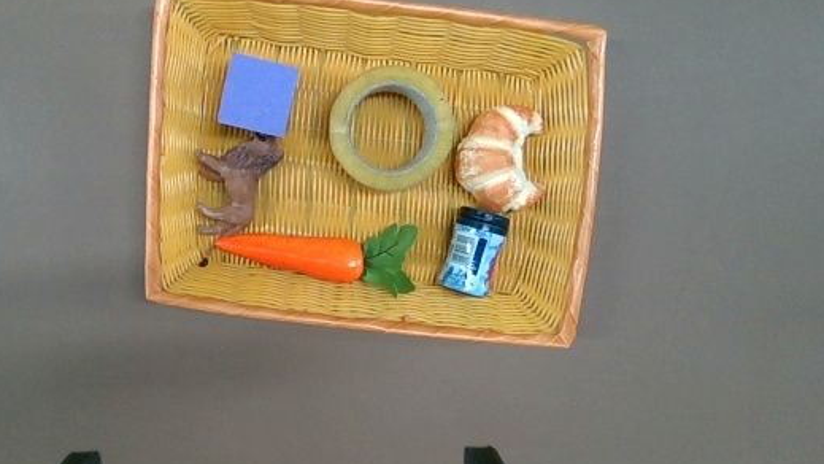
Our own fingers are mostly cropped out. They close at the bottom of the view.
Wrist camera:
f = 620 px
Expressed in the hand's own frame, the displacement to the croissant @ (500, 158) is 6.8 inches to the right, 3.3 inches up and 15.8 inches forward.
Lining my fingers up with the purple cube @ (257, 94) takes a sideways move of 1.7 inches to the left.
The forward distance from the fingertips along the tool axis to the tray @ (370, 5) is 15.0 inches.
Ignoring sideways offset, the purple cube @ (257, 94) is ahead of the fingertips along the tool axis by 15.1 inches.
Centering the claw on the tray @ (370, 5) means moving it 2.1 inches to the right and 8.3 inches up.
For the arm to point straight at the purple cube @ (257, 94), its up/down shift in the gripper's own frame is 5.4 inches up.
